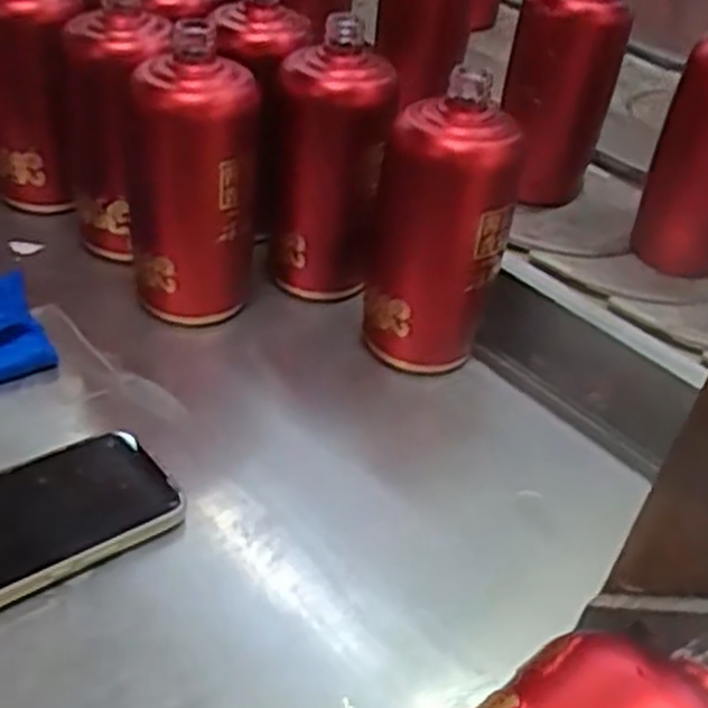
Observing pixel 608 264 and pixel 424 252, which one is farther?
pixel 608 264

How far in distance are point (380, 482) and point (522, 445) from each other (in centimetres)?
10.1

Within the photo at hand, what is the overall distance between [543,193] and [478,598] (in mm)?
373

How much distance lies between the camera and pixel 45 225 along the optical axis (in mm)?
648

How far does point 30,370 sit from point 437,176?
0.268m

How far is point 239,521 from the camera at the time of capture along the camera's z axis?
454 millimetres

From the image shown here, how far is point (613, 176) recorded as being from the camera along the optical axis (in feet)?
2.529

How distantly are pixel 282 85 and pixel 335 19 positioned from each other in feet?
0.228

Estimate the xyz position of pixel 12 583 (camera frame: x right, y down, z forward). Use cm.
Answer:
(-15.4, 10.4, 39.0)

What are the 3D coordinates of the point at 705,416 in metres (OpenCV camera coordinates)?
(0.109, 0.019, 0.272)

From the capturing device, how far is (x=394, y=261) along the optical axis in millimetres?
528

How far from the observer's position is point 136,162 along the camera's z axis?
21.84 inches

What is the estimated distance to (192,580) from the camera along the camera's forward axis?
423 mm

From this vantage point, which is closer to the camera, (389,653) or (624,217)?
(389,653)

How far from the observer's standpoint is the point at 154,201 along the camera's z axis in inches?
22.52

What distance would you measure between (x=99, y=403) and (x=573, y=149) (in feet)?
1.369

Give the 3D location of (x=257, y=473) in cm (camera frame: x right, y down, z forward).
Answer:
(-5.4, 6.7, 48.5)

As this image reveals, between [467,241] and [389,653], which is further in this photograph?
[467,241]

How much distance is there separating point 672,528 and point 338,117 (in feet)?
1.158

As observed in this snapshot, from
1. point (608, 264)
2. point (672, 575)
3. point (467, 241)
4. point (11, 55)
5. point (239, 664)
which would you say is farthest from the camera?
point (608, 264)

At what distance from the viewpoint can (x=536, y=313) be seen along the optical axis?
2.010 feet

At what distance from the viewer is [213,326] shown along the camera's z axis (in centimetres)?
58.4

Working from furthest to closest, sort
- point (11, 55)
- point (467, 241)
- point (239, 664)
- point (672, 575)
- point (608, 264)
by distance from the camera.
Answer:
1. point (608, 264)
2. point (11, 55)
3. point (467, 241)
4. point (239, 664)
5. point (672, 575)
